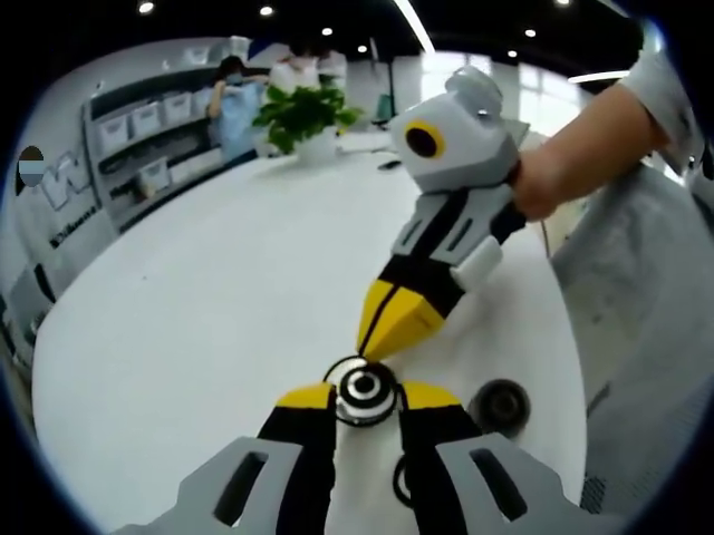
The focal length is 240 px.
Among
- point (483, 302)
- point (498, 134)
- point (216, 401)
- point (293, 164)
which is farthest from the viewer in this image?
point (293, 164)

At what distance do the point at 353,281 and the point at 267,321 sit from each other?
0.093m

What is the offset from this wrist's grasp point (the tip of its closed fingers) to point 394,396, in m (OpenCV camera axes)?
(0.015, 0.014, 0.011)

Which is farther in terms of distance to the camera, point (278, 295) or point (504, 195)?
point (278, 295)

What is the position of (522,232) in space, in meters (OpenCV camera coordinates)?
(0.241, -0.063, 0.298)

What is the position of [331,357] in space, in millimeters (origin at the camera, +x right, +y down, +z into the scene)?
(-24, 63, 170)

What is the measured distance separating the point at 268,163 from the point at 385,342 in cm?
103.9

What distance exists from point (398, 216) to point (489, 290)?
0.185 meters

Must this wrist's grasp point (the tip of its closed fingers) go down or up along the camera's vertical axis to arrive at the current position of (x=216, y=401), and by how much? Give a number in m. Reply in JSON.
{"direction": "down", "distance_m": 0.039}

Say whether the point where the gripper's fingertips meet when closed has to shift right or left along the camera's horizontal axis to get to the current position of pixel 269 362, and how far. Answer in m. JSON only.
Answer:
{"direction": "left", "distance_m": 0.078}

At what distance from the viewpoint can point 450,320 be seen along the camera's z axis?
18.9cm

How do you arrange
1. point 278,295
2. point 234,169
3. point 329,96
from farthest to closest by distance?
point 234,169 > point 329,96 > point 278,295

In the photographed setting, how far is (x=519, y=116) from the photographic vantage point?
2802 millimetres

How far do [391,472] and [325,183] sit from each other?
0.549 m

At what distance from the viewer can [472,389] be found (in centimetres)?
13.8

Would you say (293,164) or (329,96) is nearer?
(329,96)

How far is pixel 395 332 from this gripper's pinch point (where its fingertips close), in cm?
3.1

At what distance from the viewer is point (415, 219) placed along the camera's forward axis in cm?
17.3

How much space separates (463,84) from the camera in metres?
0.101

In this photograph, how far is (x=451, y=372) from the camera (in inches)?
5.95

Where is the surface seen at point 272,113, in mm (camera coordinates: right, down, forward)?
(-278, -492, 565)

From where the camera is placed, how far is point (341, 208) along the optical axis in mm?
389

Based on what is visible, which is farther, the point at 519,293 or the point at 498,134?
the point at 519,293

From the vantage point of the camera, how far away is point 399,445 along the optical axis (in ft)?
0.377

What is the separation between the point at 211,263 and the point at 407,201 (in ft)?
1.097

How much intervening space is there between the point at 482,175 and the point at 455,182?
0.022 m

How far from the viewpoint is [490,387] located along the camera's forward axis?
12.0 cm
